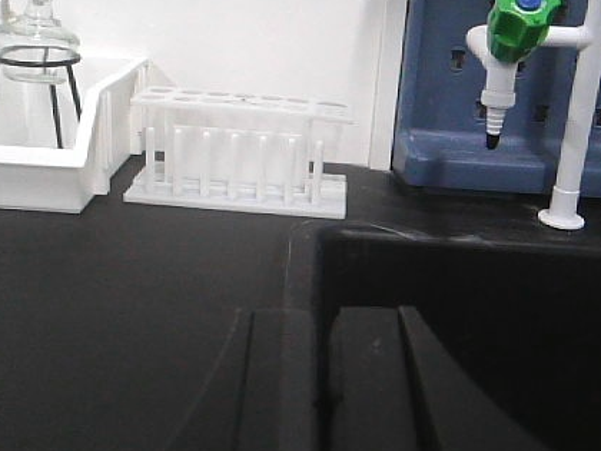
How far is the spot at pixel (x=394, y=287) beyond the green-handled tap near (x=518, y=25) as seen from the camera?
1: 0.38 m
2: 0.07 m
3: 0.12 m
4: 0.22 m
4: 0.22 m
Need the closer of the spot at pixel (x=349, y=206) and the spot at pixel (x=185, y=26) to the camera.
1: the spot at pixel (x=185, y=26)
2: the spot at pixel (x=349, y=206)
2: the spot at pixel (x=349, y=206)
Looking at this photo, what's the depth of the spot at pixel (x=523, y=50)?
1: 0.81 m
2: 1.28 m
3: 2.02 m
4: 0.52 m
4: 0.52 m
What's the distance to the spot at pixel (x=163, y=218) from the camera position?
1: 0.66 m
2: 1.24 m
1: 0.66 m
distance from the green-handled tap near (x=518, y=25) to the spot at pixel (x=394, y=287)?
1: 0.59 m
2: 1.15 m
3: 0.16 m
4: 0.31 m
4: 0.31 m
